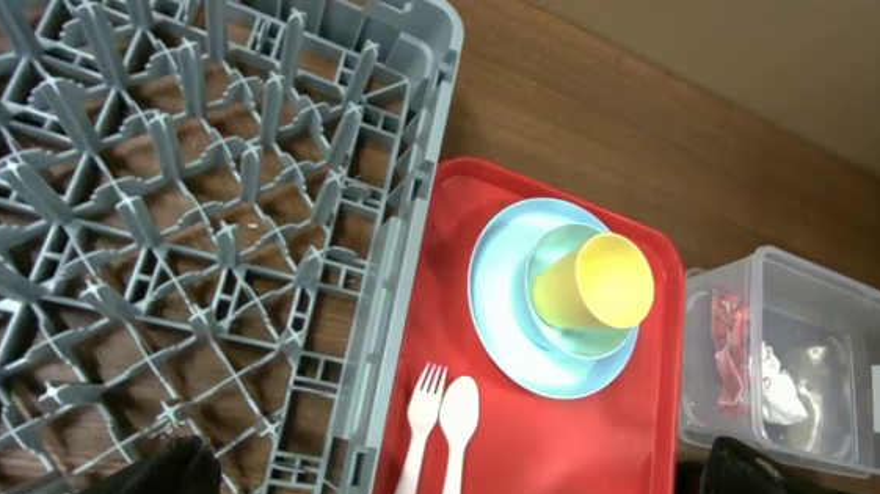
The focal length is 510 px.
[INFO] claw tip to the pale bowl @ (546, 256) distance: 353 millimetres
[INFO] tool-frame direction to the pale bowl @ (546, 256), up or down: down
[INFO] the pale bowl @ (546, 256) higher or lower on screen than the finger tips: higher
